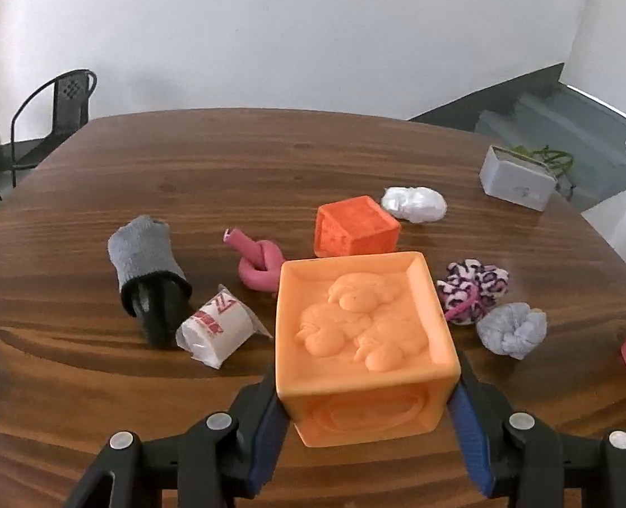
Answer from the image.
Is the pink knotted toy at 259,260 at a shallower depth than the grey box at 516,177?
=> yes
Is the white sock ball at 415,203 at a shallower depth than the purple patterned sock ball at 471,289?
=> no
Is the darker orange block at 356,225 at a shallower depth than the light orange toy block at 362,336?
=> no
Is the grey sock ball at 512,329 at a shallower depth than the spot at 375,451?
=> no
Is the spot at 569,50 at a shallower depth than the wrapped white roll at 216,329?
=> no
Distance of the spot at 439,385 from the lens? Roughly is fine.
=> 4 in
